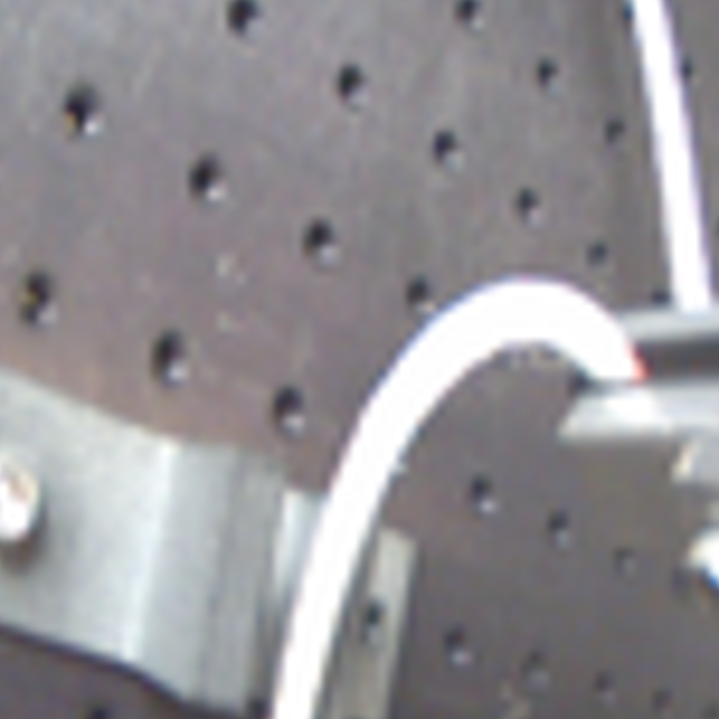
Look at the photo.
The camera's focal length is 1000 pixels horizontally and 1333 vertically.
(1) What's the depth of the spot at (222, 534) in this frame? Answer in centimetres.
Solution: ~14.3 centimeters
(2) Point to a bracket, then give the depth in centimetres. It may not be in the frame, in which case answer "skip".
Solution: (137, 543), 16.0 centimeters
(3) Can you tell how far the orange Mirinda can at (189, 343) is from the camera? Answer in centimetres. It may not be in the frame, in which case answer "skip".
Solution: skip
